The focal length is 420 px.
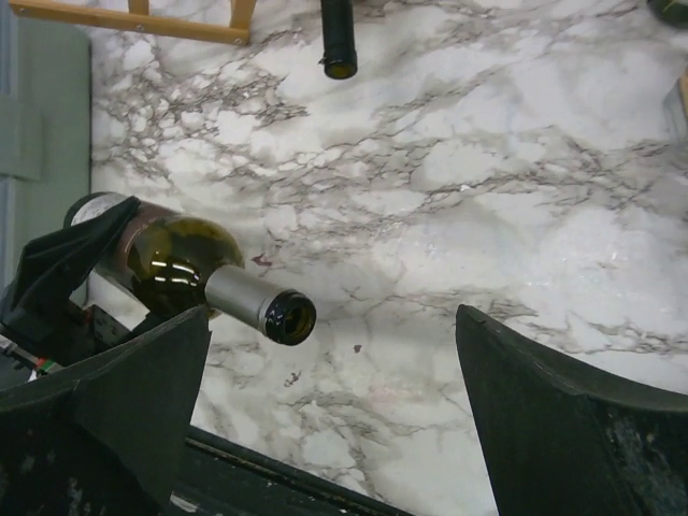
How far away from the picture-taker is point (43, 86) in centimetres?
52.6

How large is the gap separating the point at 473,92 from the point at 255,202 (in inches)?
10.14

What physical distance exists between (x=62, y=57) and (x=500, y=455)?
2.283 ft

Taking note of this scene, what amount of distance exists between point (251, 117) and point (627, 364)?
449 millimetres

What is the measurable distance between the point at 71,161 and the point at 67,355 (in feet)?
1.379

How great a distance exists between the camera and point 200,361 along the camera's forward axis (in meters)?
0.140

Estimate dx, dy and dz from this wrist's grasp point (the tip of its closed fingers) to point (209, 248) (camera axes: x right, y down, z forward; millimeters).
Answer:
(-80, -27, 113)

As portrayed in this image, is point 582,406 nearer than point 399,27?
Yes

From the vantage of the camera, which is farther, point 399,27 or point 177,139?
point 177,139

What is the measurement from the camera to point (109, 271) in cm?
29.0

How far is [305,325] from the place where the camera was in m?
0.221

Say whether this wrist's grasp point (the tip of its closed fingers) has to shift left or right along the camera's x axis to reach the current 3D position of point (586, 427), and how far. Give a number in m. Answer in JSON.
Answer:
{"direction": "right", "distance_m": 0.043}

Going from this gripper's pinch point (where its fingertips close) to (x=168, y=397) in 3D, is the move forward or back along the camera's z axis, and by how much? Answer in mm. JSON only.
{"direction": "back", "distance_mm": 34}

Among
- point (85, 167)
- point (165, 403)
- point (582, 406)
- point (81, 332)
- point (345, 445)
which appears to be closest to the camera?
point (582, 406)

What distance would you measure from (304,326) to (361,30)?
35.8cm

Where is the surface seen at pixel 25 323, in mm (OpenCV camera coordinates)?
(-168, 32, 217)

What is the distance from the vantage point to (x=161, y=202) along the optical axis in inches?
21.18

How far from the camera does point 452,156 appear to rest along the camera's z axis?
1.309 ft

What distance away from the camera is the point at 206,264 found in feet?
0.833

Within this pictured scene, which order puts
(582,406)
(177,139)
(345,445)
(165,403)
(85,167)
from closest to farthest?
(582,406) < (165,403) < (345,445) < (177,139) < (85,167)

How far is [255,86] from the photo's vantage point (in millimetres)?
492

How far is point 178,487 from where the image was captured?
0.499 m

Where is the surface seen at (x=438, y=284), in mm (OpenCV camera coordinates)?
(85, 22, 397)

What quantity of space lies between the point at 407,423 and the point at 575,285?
196mm

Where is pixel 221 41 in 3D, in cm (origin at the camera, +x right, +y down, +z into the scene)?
(-14.6, -25.7, 48.8)

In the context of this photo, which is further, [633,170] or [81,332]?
[633,170]

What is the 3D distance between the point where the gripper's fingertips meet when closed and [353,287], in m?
0.281
